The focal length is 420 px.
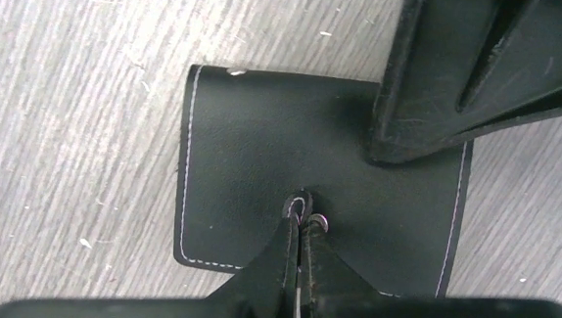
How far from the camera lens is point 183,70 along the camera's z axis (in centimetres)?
16.1

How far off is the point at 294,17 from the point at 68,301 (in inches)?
5.46

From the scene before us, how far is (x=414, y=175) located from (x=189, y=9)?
0.10 metres

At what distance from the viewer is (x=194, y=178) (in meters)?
0.16

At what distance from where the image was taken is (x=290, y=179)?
0.502ft

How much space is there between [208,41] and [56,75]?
5.8cm

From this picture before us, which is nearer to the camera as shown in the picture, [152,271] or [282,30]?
[282,30]

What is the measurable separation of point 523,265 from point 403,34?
13.6 cm

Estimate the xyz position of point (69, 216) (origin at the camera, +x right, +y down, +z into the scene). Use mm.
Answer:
(-85, 23, 174)

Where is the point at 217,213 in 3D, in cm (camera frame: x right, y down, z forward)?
(-2.3, 2.1, 16.0)

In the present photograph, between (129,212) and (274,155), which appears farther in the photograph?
(129,212)

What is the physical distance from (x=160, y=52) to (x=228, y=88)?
2.9cm

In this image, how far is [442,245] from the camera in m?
0.15

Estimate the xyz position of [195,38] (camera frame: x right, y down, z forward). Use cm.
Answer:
(-3.1, -4.4, 15.8)

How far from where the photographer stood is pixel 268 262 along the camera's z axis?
3.98 inches

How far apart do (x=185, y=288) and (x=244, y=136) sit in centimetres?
7.4

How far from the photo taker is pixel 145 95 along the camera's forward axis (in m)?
0.16

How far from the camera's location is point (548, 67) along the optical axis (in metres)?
0.10

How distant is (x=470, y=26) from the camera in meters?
0.10

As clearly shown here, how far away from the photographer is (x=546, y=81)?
10.1 cm
